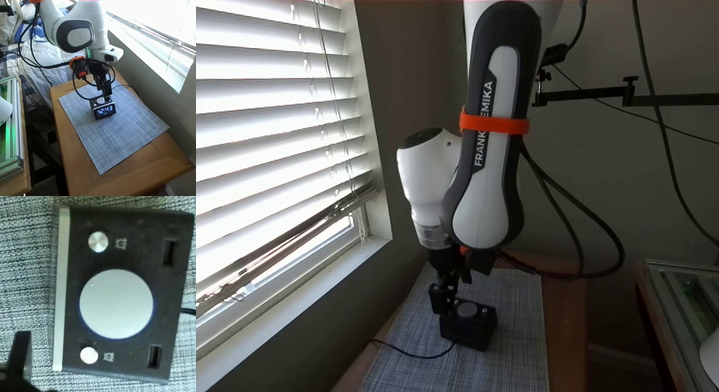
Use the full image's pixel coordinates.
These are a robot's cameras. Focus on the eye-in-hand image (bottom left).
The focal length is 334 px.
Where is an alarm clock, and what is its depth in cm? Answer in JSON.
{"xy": [123, 298], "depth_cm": 17.6}
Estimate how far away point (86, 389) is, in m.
0.273
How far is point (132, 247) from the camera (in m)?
0.168
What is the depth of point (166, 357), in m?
0.184
